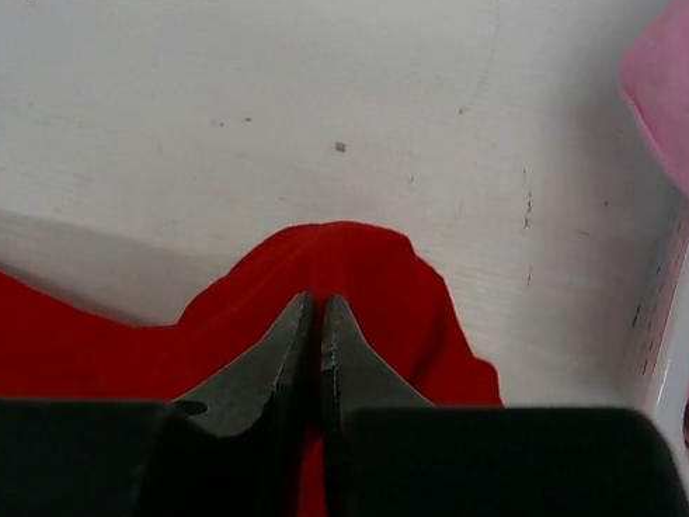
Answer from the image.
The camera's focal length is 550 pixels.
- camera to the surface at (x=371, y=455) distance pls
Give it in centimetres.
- 3.4 centimetres
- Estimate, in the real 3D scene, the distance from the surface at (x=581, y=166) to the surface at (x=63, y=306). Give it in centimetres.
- 29.5 centimetres
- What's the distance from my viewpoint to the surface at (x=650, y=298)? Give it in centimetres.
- 30.4 centimetres
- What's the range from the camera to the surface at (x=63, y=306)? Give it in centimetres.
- 28.8 centimetres
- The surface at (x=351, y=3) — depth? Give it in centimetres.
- 32.2 centimetres
